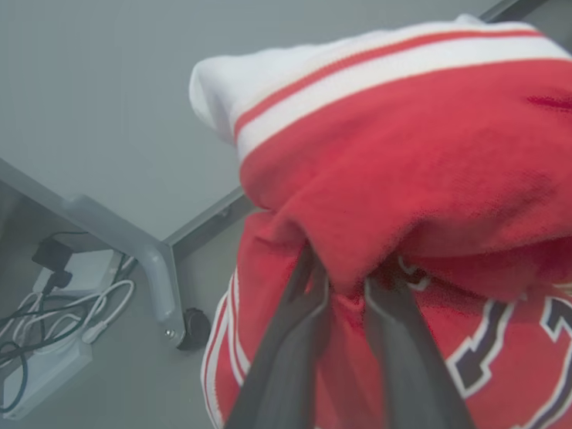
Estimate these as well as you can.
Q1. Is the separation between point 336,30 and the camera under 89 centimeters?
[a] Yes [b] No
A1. [a]

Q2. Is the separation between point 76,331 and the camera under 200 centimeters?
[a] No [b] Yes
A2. [b]

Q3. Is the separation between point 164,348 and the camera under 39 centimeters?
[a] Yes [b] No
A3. [b]

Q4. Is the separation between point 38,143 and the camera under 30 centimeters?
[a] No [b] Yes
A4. [a]

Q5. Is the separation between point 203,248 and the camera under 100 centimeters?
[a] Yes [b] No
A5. [a]

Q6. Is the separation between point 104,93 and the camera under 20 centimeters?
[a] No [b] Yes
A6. [a]

